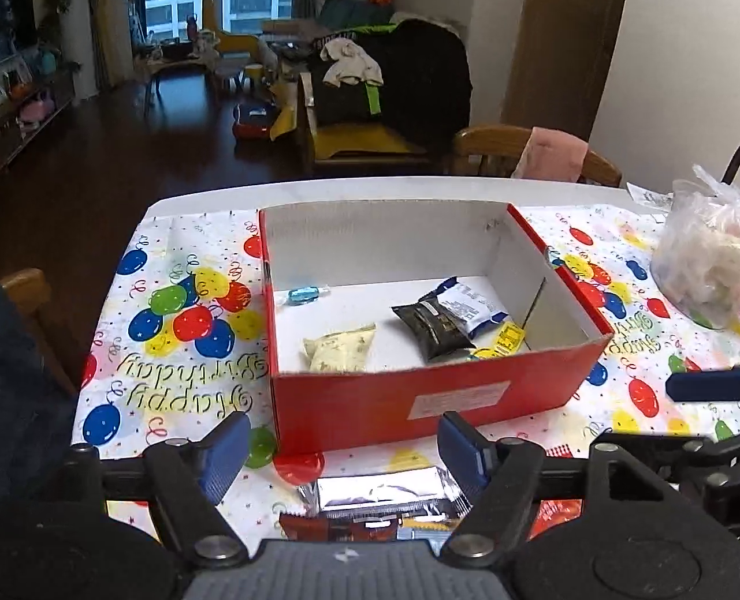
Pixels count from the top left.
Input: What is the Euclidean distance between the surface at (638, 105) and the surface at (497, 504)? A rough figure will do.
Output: roughly 144 centimetres
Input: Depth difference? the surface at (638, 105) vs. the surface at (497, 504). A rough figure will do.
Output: roughly 99 centimetres
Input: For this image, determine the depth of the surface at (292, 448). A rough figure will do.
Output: roughly 32 centimetres
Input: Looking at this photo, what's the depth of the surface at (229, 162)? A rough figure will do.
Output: roughly 231 centimetres
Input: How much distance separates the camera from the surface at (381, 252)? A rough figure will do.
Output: roughly 48 centimetres
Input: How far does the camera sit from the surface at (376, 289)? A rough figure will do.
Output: roughly 50 centimetres
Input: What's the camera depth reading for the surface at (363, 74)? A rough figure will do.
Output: roughly 179 centimetres
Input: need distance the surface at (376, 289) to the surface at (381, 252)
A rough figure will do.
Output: roughly 4 centimetres
